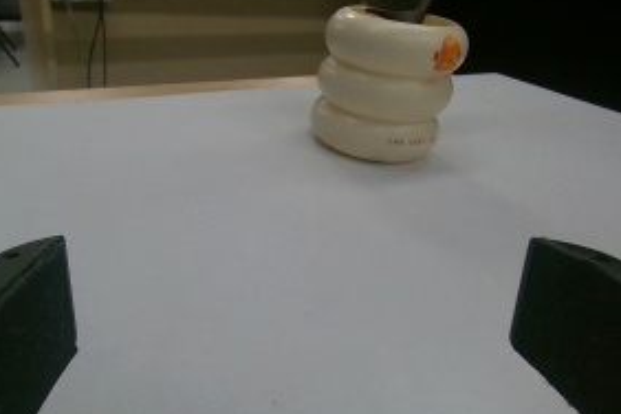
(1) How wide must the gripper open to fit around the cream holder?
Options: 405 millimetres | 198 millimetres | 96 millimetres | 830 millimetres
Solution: 96 millimetres
